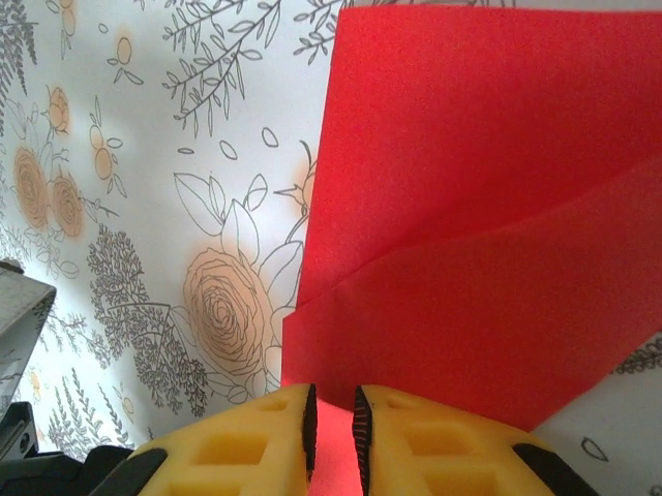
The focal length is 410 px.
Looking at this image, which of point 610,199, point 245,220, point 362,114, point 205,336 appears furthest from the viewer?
point 205,336

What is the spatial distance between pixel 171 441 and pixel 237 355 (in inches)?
2.16

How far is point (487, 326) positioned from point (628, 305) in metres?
0.021

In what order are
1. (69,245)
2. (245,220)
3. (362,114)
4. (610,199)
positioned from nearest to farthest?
(610,199), (362,114), (245,220), (69,245)

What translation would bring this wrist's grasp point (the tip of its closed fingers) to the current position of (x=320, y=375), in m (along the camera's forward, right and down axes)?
(0.007, -0.005, -0.004)

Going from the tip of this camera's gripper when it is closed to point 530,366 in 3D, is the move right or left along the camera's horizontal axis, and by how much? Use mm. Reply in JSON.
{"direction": "right", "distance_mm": 33}

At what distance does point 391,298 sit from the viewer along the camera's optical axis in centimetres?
8.4

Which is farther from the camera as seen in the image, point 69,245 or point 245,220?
point 69,245

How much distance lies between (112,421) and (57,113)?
0.456 feet

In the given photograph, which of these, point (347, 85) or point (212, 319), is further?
point (212, 319)

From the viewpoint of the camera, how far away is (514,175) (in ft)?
0.220

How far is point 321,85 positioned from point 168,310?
9.5 cm

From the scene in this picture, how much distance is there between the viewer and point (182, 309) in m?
0.133

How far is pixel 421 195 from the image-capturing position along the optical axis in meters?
0.077

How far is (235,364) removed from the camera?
122mm

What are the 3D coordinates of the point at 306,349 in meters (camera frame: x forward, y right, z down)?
(0.101, -0.007, 0.026)

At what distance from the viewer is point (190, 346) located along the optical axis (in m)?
0.135

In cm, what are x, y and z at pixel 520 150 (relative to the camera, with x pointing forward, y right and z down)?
(6.6, 3.1, -1.6)

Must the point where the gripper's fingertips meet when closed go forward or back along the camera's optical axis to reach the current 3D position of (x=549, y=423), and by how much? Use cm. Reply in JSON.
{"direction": "back", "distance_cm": 2.3}

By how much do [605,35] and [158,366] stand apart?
159mm

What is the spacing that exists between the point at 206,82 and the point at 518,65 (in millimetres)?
78

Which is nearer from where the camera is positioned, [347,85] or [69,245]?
[347,85]

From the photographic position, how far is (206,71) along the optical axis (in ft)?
0.348

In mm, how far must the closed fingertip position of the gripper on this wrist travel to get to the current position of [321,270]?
31

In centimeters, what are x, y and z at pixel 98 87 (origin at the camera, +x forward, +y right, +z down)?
(14.1, -8.3, -5.6)

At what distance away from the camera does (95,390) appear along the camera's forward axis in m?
0.193

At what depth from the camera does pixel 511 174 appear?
6.7 cm
